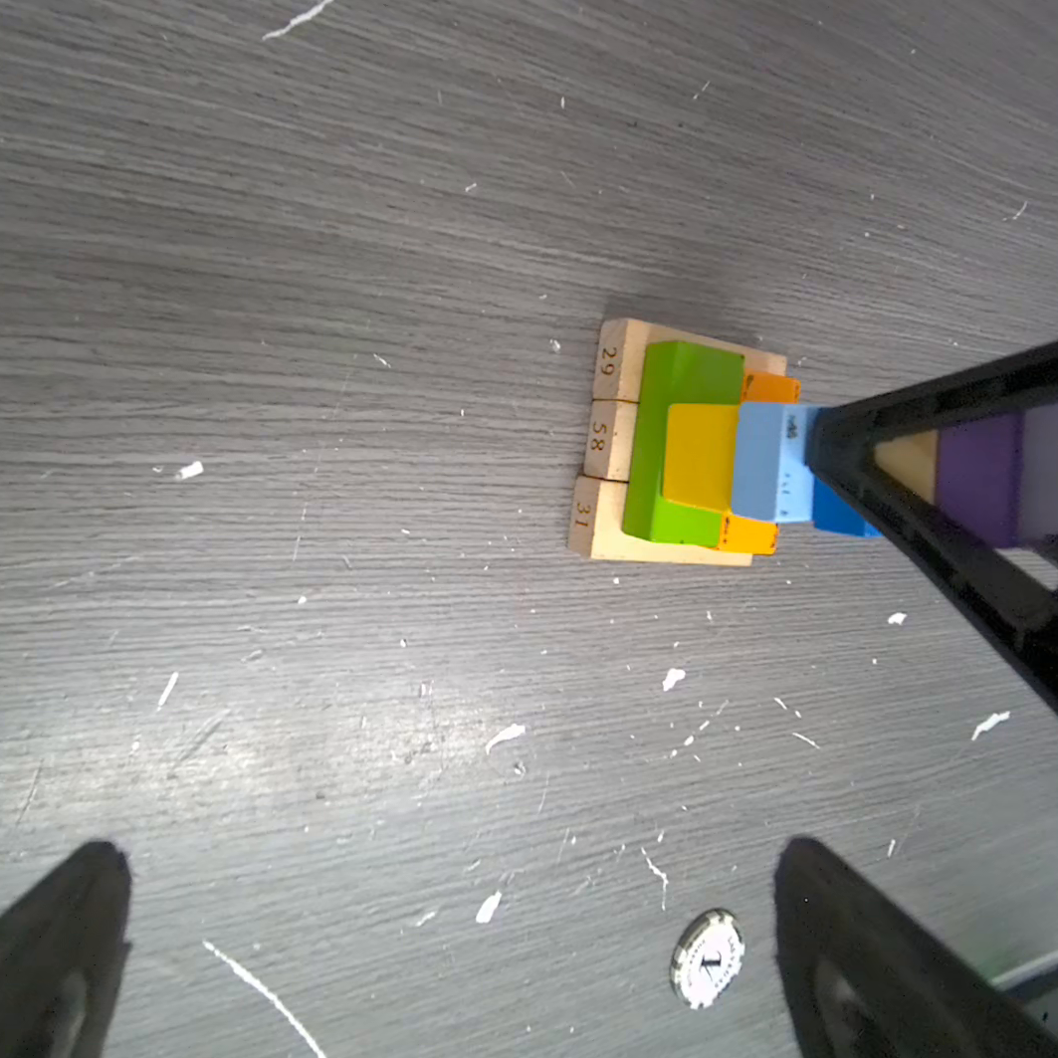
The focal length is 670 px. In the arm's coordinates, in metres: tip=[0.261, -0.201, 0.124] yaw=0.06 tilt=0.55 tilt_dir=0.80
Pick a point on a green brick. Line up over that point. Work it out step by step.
Green brick: pixel (688, 371)
Where the gripper would land: (273, 649)
Error right in the picture ≈ 0.125 m
Error up in the picture ≈ 0.077 m
Picture right, in the arm's axes = (cos(yaw), sin(yaw)) = (cos(0.06), sin(0.06)) = (0.998, 0.060)
Picture up, in the arm's axes = (-sin(yaw), cos(yaw)) = (-0.060, 0.998)
Move = error right × picture right + error up × picture up = 0.125 × (0.998, 0.060) + 0.077 × (-0.060, 0.998) = (0.120, 0.084) m
Target = tip + move = (0.261, -0.201) + (0.120, 0.084) = (0.381, -0.117) m
Length of the move = √(0.120² + 0.084²) = 0.146 m
Already lined up (within 0.02 m)? 0.146 ≥ 0.02, so no
